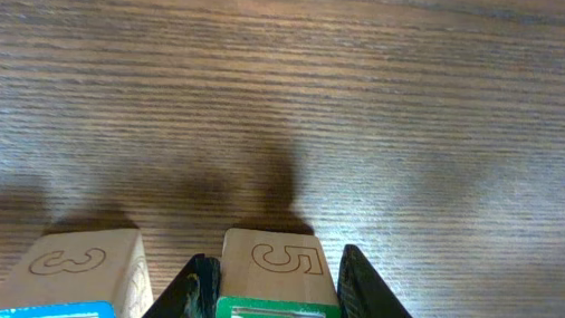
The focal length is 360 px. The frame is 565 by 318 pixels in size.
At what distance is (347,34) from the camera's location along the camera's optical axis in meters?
0.10

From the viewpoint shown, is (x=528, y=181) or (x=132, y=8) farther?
(x=528, y=181)

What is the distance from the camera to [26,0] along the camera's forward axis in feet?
0.28

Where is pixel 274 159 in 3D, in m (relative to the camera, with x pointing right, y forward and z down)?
(-0.003, 0.108, 0.000)

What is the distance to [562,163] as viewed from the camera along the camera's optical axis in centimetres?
12.4

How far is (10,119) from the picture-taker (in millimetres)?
93

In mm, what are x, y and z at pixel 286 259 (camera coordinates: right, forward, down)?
(1, 99, 27)

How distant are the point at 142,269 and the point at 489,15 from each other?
4.92 inches

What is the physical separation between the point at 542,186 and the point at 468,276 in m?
0.04

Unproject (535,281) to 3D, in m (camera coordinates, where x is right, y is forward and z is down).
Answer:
(0.095, 0.141, 0.046)

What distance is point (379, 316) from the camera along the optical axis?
6.6 cm

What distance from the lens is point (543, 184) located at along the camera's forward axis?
12.6 cm

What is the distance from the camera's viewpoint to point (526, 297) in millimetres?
144

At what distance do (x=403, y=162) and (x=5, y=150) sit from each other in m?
0.12

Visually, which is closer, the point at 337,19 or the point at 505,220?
the point at 337,19

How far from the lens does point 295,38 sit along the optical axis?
0.317 feet

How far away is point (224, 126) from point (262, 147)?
0.01 m

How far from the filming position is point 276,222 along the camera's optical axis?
0.381 feet

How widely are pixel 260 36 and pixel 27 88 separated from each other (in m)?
0.06

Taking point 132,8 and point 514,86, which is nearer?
point 132,8
